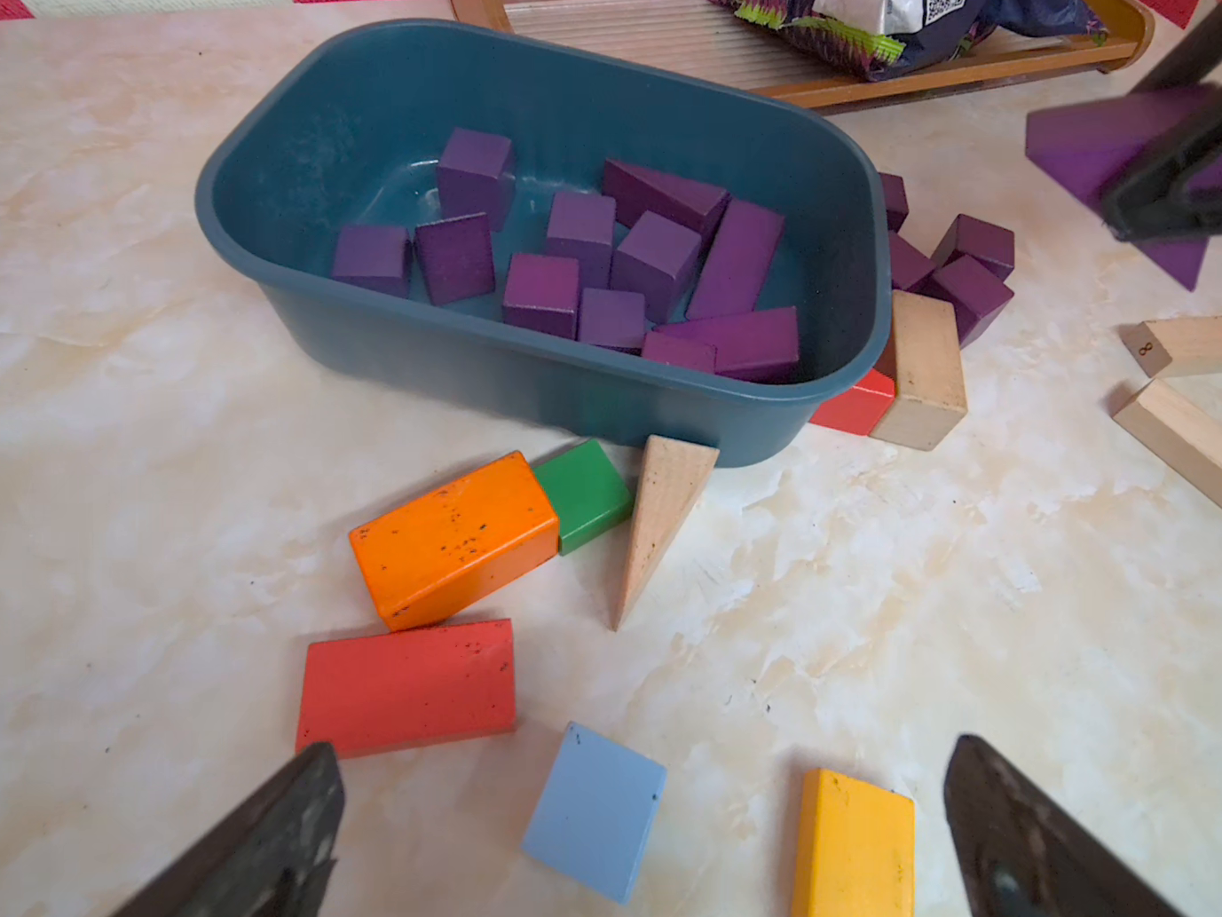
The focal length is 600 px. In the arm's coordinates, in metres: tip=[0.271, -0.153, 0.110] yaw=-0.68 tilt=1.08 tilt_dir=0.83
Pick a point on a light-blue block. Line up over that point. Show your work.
Light-blue block: at (595, 810)
Spot straight below the gripper: (604, 803)
Error right in the picture ≈ -0.002 m
Error up in the picture ≈ -0.002 m
Picture right, in the arm's axes = (cos(yaw), sin(yaw)) = (cos(-0.68), sin(-0.68)) = (0.778, -0.629)
Picture up, in the arm's axes = (-sin(yaw), cos(yaw)) = (0.629, 0.778)
Move = error right × picture right + error up × picture up = -0.002 × (0.778, -0.629) + (-0.002) × (0.629, 0.778) = (-0.003, 0.000) m
Goal = tip + move = (0.271, -0.153) + (-0.003, 0.000) = (0.268, -0.153) m
Distance to move = √((-0.003)² + 0.000²) = 0.003 m
Lined up to begin with (within 0.02 m)? 0.003 < 0.02, so yes
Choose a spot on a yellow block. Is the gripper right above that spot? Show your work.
Yellow block: at (854, 875)
Spot straight below the gripper: (604, 803)
Error right in the picture ≈ 0.070 m
Error up in the picture ≈ -0.015 m
Picture right, in the arm's axes = (cos(yaw), sin(yaw)) = (cos(-0.68), sin(-0.68)) = (0.778, -0.629)
Picture up, in the arm's axes = (-sin(yaw), cos(yaw)) = (0.629, 0.778)
Move = error right × picture right + error up × picture up = 0.070 × (0.778, -0.629) + (-0.015) × (0.629, 0.778) = (0.045, -0.056) m
Goal = tip + move = (0.271, -0.153) + (0.045, -0.056) = (0.316, -0.209) m
Distance to move = √(0.045² + (-0.056)²) = 0.072 m
Lined up (within 0.02 m)? 0.072 ≥ 0.02, so no
